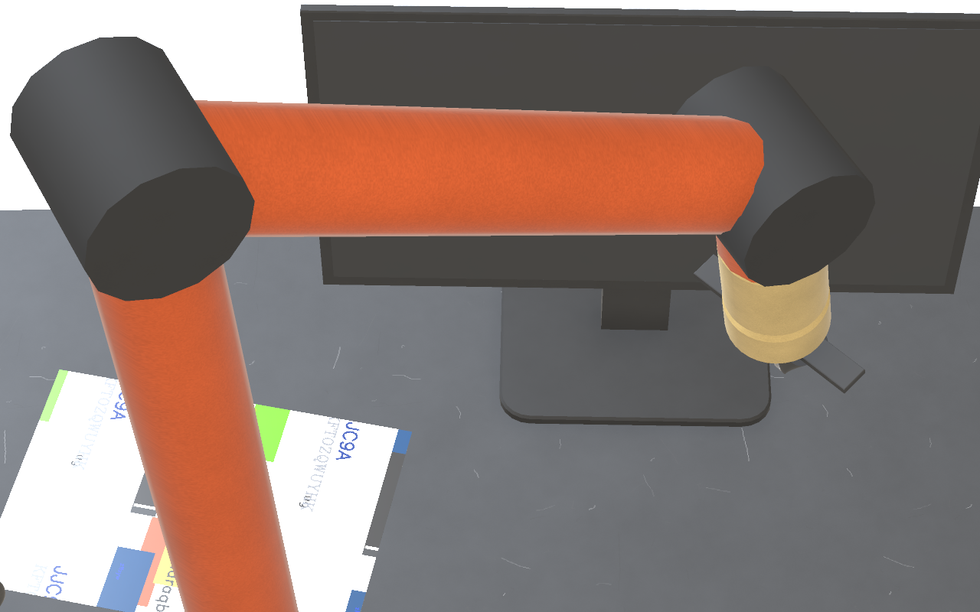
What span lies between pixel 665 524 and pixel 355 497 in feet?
0.804

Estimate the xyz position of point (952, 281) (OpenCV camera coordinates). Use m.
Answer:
(0.368, -0.020, 2.064)

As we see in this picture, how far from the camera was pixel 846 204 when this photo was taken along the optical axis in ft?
4.980

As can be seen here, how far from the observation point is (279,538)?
1.568 m

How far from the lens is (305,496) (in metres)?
2.050

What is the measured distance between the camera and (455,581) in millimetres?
2003

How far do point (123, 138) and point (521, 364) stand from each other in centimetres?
90.7

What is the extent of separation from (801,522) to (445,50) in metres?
0.480

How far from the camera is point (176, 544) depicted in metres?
1.528

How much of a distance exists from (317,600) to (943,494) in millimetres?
500

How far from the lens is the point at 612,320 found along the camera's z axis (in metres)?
2.129

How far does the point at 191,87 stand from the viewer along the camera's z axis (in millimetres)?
3201

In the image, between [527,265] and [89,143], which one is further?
[527,265]

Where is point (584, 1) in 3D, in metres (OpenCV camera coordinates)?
(0.120, -0.387, 3.291)

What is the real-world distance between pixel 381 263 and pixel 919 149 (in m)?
0.433

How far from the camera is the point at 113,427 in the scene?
2.092 m

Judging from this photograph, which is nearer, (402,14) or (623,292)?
(402,14)

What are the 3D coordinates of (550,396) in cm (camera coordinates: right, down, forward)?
(4.9, 7.3, 209.8)

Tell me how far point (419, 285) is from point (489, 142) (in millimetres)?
705

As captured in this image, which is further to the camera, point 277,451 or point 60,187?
point 277,451

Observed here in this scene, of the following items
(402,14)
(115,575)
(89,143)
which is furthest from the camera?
(115,575)

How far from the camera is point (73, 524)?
2.035 m

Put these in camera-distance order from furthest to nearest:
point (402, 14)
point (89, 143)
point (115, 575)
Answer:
point (115, 575) → point (402, 14) → point (89, 143)
